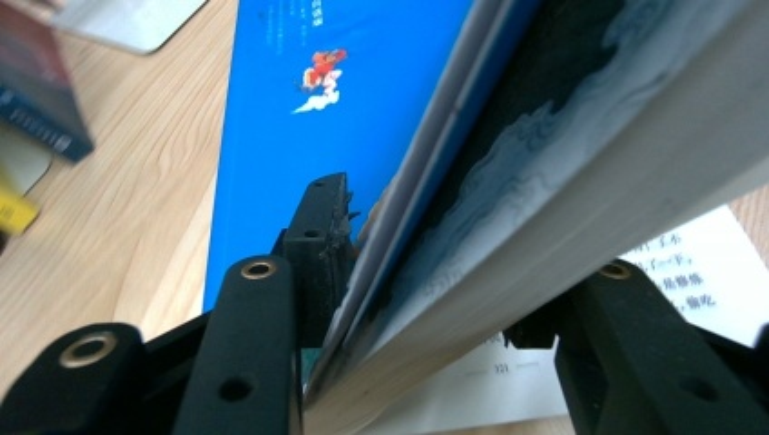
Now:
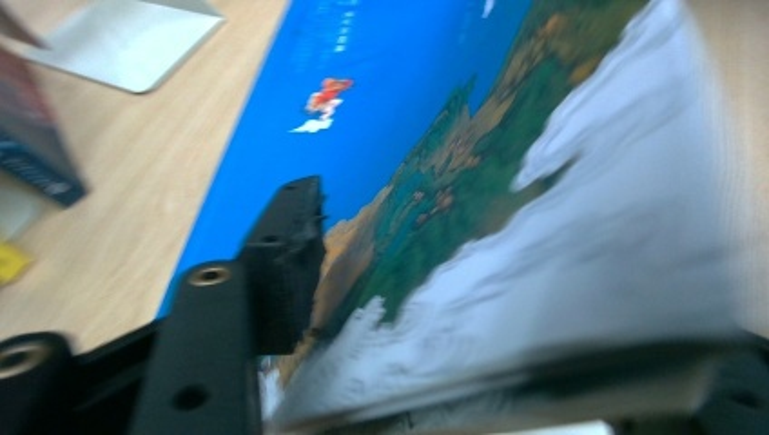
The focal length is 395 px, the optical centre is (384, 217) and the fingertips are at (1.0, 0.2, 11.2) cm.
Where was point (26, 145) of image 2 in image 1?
[29, 100]
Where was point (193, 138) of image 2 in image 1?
[193, 96]
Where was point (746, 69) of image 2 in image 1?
out of view
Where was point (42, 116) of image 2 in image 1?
[59, 79]
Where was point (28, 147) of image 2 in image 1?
[31, 102]
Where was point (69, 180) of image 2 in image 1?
[76, 136]
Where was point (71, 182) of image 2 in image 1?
[77, 138]
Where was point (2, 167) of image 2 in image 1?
[6, 121]
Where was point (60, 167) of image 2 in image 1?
[70, 125]
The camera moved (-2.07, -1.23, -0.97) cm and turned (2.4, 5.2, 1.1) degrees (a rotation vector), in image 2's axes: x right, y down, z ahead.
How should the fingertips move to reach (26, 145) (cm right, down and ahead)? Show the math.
Same point in image 1: (29, 100)
Lens distortion: small
Without the rotation = (29, 100) rotated by (-2.4, -5.2, -1.1) degrees = (-39, 116)
Parallax in x = -39 − 26 = -65 px
Pixels from centre = -39 − 384 = -423 px
Depth = (focal length × move right − pixels from centre × move ahead) ÷ parallax = (395 × (-2.07) − (-423) × (-0.97)) ÷ (-65) = (-817.65 − 410.31) ÷ (-65) = -1227.96 ÷ (-65) = 18.9 cm
Right of the camera ≈ -17.3 cm
Down from the camera ≈ -3.5 cm
From the fingertips = (right, down, depth) − fingertips = (-17.3, -3.5, 18.9) − (1.0, 0.2, 11.2) = (-18.3, -3.7, 7.7) cm
Would the fingertips close on that exact spot? no
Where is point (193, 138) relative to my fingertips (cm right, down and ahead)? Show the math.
Same point in image 1: (193, 96)
Lens distortion: small
Without the rotation = (193, 96) rotated by (-2.4, -5.2, -1.1) degrees = (147, 112)
Parallax in x = 147 − 193 = -46 px
Pixels from centre = 147 − 384 = -237 px
Depth = (focal length × move right − pixels from centre × move ahead) ÷ parallax = (395 × (-2.07) − (-237) × (-0.97)) ÷ (-46) = (-817.65 − 229.89) ÷ (-46) = -1047.54 ÷ (-46) = 22.8 cm
Right of the camera = (x − centre x) × depth ÷ focal length = (193 − 384) × 22.8 ÷ 395 = -11.0 cm
Down from the camera = (y − centre y) × depth ÷ focal length = (138 − 217) × 22.8 ÷ 395 = -4.6 cm
From the fingertips = (right, down, depth) − fingertips = (-11.0, -4.6, 22.8) − (1.0, 0.2, 11.2) = (-12.0, -4.8, 11.6) cm
Would the fingertips close on that exact spot? no
